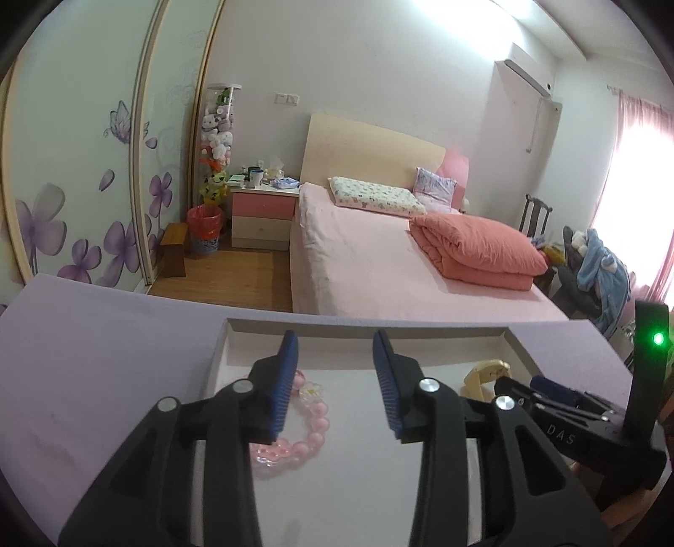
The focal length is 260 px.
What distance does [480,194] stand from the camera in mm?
2251

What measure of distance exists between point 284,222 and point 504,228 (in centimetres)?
140.1

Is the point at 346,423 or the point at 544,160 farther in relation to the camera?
the point at 544,160

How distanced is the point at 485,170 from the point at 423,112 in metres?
0.90

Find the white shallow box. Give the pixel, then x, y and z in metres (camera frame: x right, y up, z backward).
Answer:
(362, 326), at (0.024, -0.047, -0.233)

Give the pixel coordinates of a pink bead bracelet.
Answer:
(301, 438)

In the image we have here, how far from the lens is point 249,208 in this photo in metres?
1.64

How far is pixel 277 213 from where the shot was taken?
1700mm

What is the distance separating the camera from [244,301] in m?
1.33

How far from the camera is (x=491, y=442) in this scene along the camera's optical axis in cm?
5.5

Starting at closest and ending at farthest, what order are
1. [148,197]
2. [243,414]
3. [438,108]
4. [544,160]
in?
[243,414], [148,197], [438,108], [544,160]

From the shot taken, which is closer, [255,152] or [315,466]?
[315,466]

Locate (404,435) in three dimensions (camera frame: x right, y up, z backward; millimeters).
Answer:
(20, -48, -64)

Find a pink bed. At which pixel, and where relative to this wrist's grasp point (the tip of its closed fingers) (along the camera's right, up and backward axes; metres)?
(400,261), offset (0.294, 0.094, -1.023)

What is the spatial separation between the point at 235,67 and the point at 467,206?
7.709 feet

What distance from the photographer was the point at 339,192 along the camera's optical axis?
161.4cm

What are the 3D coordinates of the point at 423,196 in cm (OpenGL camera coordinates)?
(70.6, 63.3, -194.5)

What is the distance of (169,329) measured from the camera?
210 millimetres

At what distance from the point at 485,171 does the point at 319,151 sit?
165.4 cm

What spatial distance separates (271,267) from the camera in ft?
5.45
